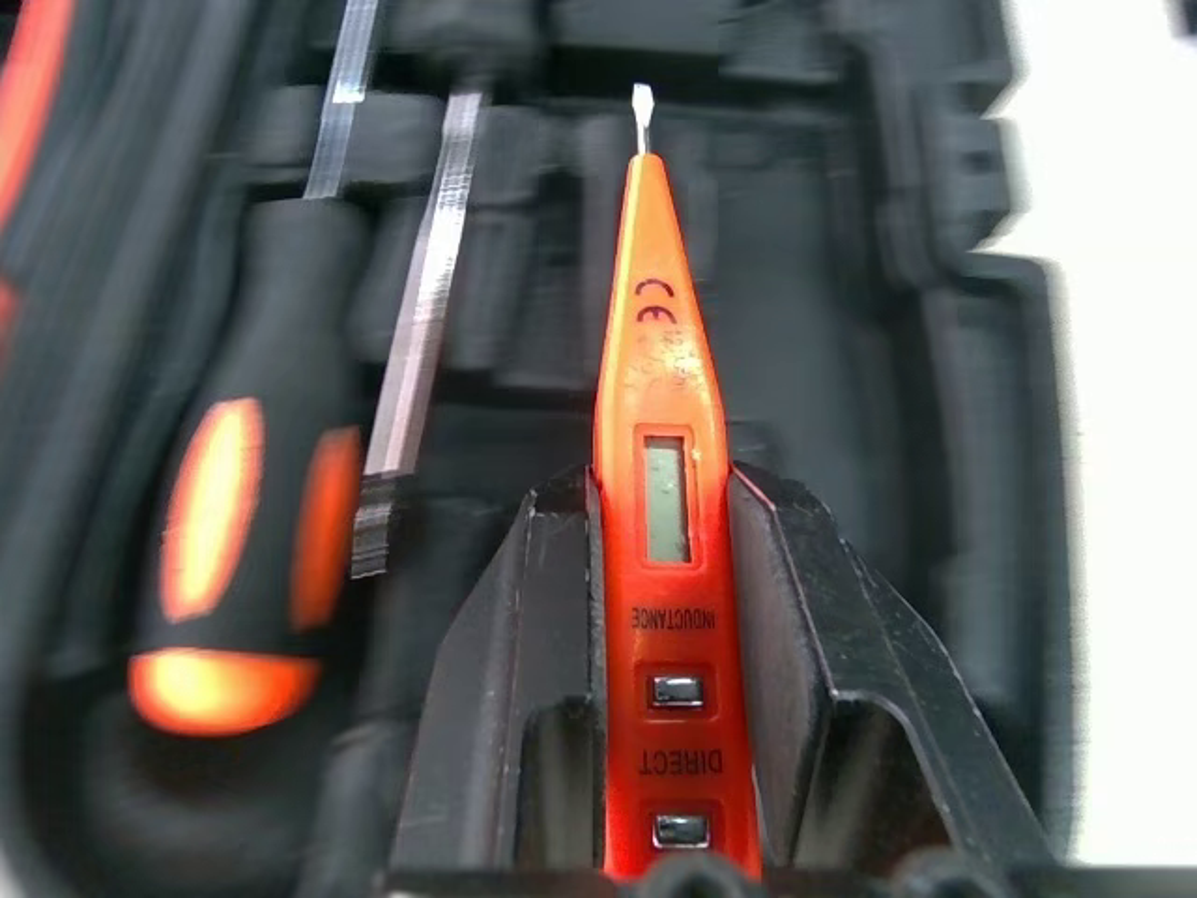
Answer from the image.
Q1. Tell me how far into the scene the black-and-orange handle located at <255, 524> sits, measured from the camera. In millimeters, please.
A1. 101

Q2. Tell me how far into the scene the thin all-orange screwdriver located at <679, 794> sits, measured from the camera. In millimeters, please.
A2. 78

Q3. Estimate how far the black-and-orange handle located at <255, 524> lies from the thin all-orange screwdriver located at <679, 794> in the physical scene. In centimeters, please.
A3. 7

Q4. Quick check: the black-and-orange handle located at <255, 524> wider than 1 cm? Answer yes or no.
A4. Yes.

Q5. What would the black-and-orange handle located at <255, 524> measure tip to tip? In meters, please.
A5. 0.08

